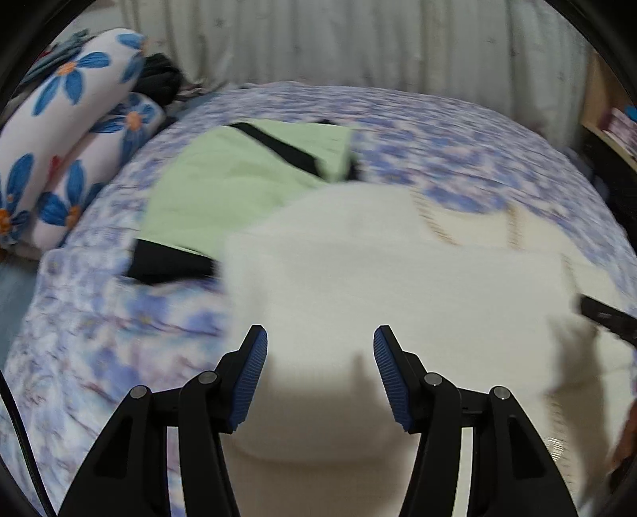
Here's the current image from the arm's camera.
[request] Distance to the spot at (206, 112) exceeds distance to the spot at (232, 160) by how much?
[reply] It's 0.305 m farther away.
[request] Is it the case that the spot at (124, 232) lies farther from the camera than the spot at (228, 82)?
[reply] no
[request] For this image, determine the depth of the spot at (208, 368).
[reply] Its depth is about 0.174 m.
[request] distance camera the spot at (242, 161)
[reply] The camera is 0.302 m from the spot at (242, 161).
[request] Please tell me the depth of the spot at (451, 376) as seen from the camera.
[reply] 0.148 m.
[request] How much is the distance from the spot at (232, 160) to the spot at (206, 112)?
[reply] Looks like 0.523 m.
[request] How far apart, point to point, are the spot at (208, 368) and the spot at (228, 82)?
[reply] The distance is about 1.246 m.
[request] Let me check the distance from the spot at (242, 161) to the spot at (451, 376).
[reply] The distance is about 0.340 m.
